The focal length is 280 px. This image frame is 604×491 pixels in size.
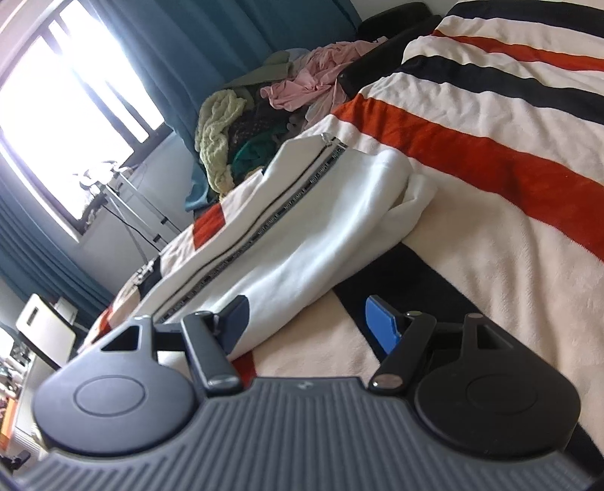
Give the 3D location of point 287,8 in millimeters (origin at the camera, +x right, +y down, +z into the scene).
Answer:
(-123, -1405, 1320)

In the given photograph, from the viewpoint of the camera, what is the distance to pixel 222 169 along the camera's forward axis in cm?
123.3

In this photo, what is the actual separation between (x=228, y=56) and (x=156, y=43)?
1.459 ft

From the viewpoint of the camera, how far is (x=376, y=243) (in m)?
0.283

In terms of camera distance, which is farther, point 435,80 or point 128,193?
point 128,193

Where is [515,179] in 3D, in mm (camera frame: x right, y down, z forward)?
(225, -61, 240)

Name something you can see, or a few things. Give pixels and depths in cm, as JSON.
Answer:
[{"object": "blanket", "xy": [490, 181], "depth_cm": 26.0}]

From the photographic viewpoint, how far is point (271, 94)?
3.828 feet

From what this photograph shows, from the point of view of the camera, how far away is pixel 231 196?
24.05 inches

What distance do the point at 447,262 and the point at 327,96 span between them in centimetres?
103.7

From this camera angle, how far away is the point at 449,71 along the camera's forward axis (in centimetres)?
44.3

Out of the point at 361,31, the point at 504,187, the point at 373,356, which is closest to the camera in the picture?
the point at 373,356

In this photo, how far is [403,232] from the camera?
0.282 metres

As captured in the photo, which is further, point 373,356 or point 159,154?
point 159,154

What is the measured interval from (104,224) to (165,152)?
2.140ft

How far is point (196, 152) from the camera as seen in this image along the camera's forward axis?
4.774 feet

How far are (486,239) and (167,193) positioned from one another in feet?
5.673

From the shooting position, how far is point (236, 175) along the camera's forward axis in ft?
4.016
